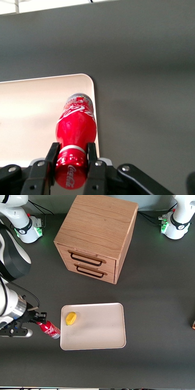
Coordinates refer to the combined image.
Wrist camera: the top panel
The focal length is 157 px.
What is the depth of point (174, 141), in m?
0.412
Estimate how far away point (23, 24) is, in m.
0.459
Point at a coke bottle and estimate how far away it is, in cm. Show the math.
Position in the image: (75, 133)
Edge pixels: (57, 140), (94, 141)
Span in the image = sqrt((94 - 57)^2 + (141 - 140)^2) = 37 px
True span ≈ 3.7 cm
Distance = focal length * true span / span in the image = 157 * 3.7 / 37 = 15.7 cm
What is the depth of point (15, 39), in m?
0.465
